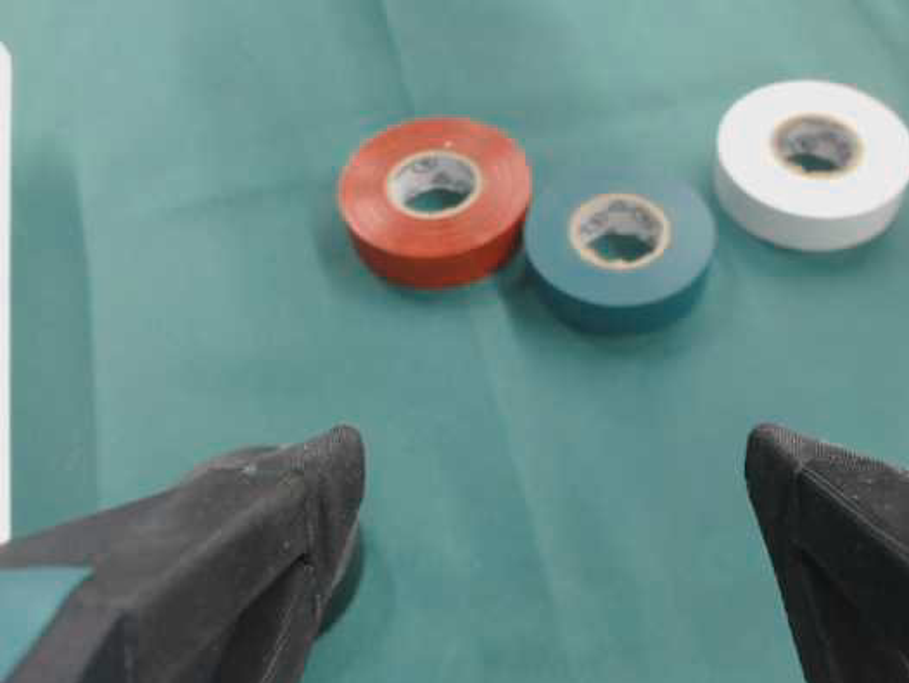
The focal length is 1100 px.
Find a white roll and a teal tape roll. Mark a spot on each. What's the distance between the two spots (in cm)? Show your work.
White roll: at (816, 159), depth ≈ 45.4 cm
Teal tape roll: at (619, 241), depth ≈ 43.3 cm
Gap in the image plane ≈ 9.1 cm
Depth gap = 45.4 - 43.3 = 2.1 cm
Distance = √(gap in the image plane² + depth gap²) = √(9.1² + 2.1²) = 9.3 cm
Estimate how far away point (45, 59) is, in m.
0.499
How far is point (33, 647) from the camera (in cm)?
9.0
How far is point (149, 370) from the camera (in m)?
0.401
